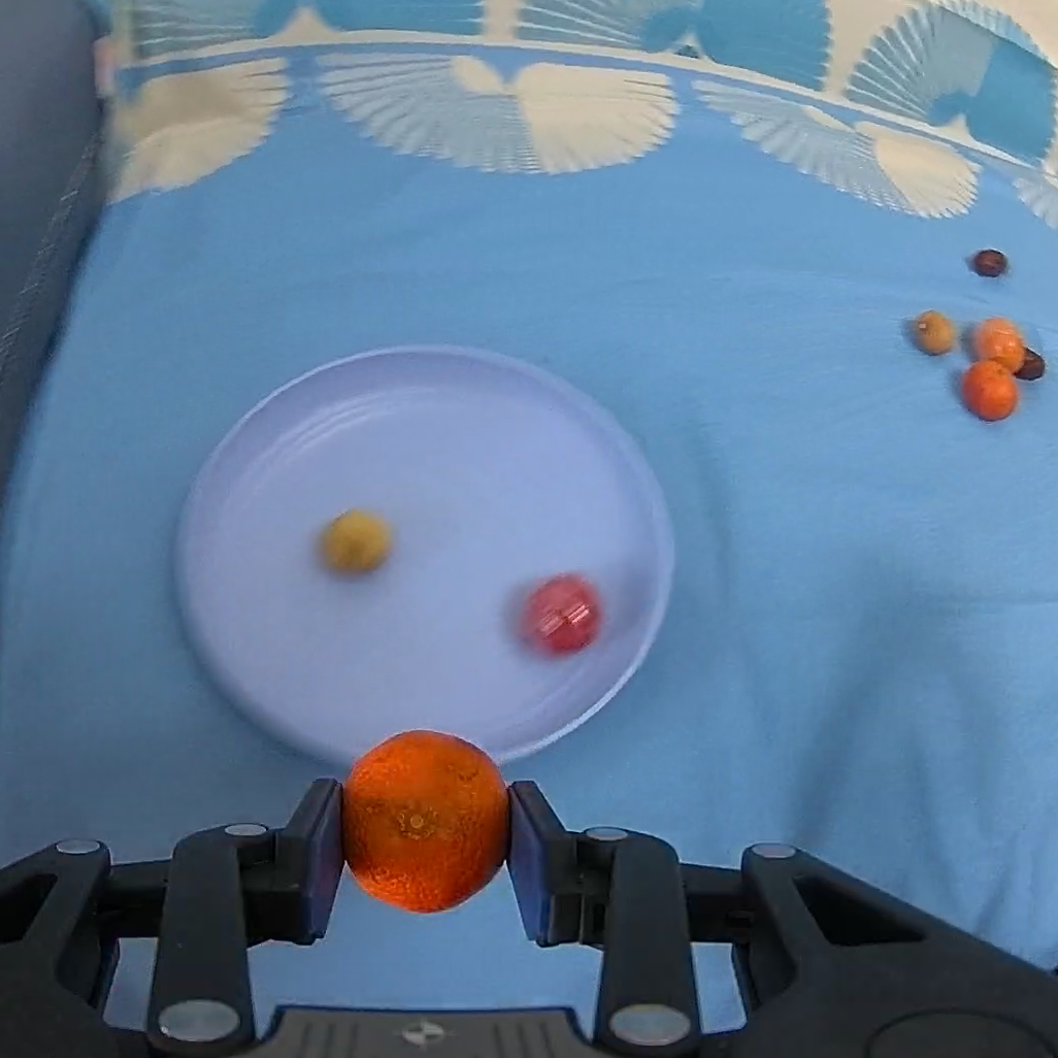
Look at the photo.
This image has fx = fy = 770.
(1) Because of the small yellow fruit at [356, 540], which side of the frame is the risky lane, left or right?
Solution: left
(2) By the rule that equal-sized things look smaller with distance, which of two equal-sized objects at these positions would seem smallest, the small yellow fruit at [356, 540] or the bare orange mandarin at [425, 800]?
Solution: the small yellow fruit
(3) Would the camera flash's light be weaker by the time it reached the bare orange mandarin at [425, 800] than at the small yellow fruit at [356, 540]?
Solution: no
